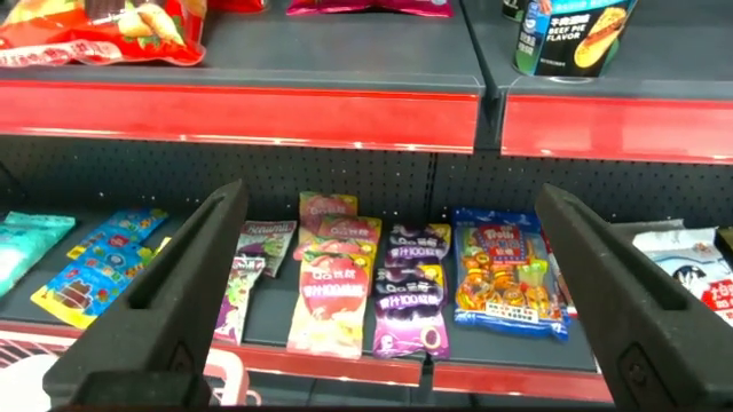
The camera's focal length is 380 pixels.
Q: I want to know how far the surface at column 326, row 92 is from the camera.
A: Roughly 0.254 m.
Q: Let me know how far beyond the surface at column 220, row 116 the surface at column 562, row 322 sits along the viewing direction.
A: Roughly 0.277 m.
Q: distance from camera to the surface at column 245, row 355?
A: Roughly 0.554 m.
